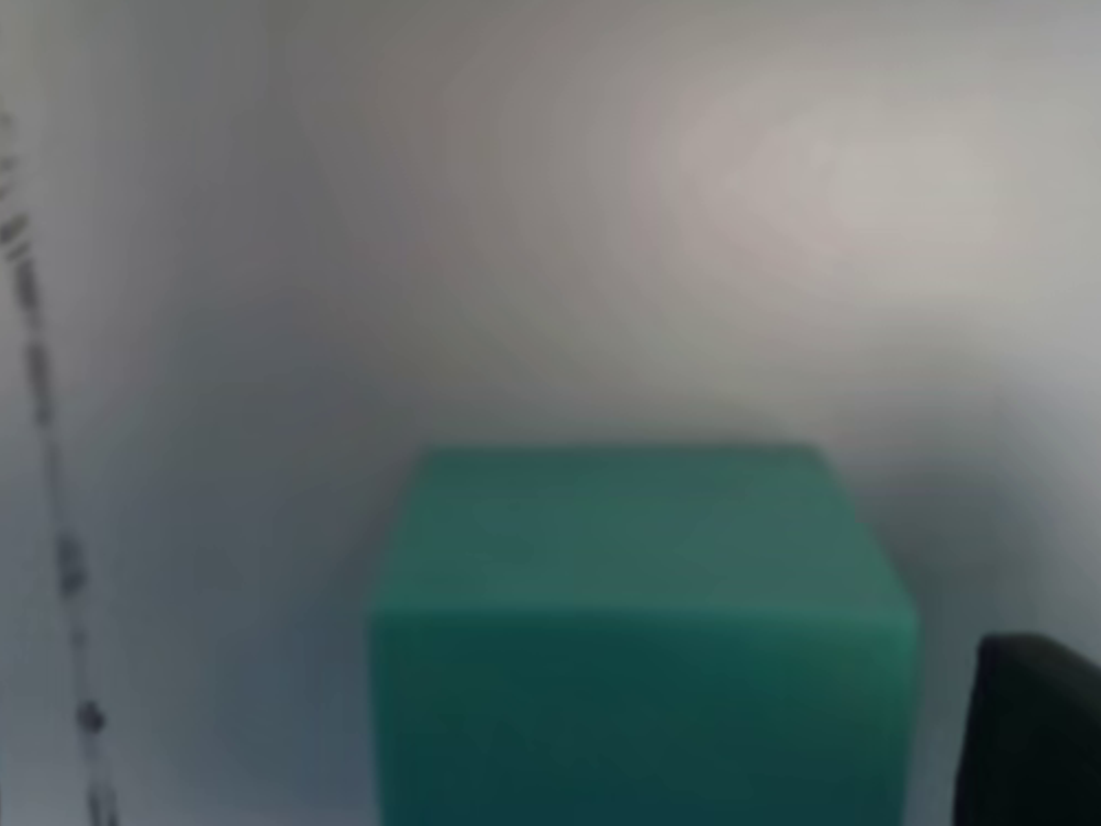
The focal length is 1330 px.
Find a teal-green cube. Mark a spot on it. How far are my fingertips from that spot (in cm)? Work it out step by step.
Where the fingertips would meet: at (482, 680), depth ≈ 12.4 cm
Teal-green cube: at (644, 653), depth ≈ 9.9 cm
Ahead = object depth - fingertip depth = 9.9 - 12.4 = -2.5 cm
Right of the fingertips ≈ 1.1 cm
Down from the fingertips ≈ -0.8 cm
Straight-line distance = √(ahead² + right² + down²) = √((-2.5)² + 1.1² + (-0.8)²) = 2.8 cm
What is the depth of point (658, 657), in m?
0.099
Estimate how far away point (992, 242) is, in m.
0.128
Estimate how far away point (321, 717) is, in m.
0.145
